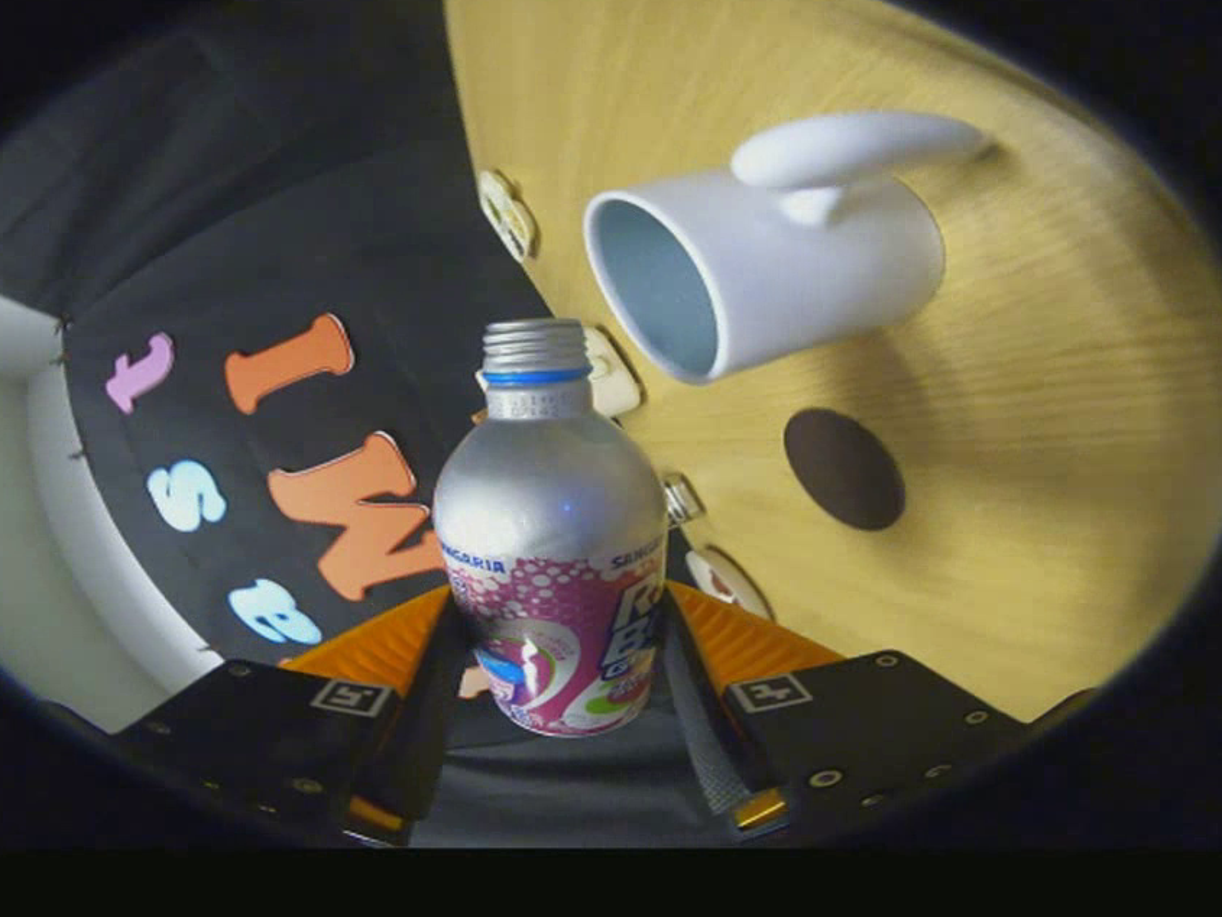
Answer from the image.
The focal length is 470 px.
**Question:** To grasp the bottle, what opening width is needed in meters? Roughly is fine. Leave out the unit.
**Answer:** 0.06

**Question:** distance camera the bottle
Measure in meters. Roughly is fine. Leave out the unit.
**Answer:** 0.10

